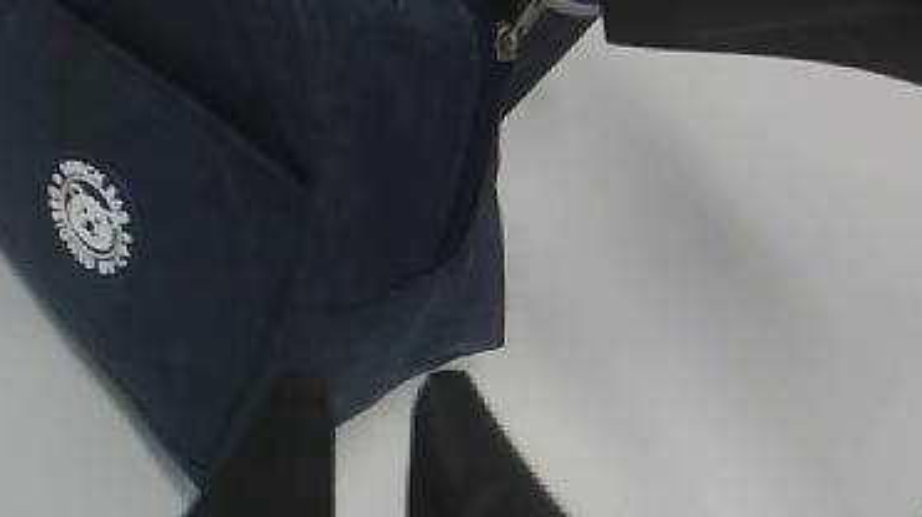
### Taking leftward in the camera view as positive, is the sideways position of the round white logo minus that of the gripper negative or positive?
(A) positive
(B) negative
A

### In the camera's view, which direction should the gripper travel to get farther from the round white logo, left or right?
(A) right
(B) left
A

